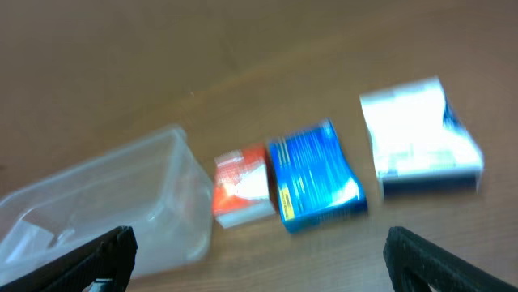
1. how far do I still have to push forward to be even with the container at pixel (141, 187)
[1] 50.0 cm
[2] 24.2 cm
[2] 24.2 cm
2. Is the blue box at pixel (320, 191) less than 38 cm from where the fingers end?
[1] Yes
[2] No
[1] Yes
3. can u tell if the container at pixel (141, 187) is left or right of gripper
[1] left
[2] right
[1] left
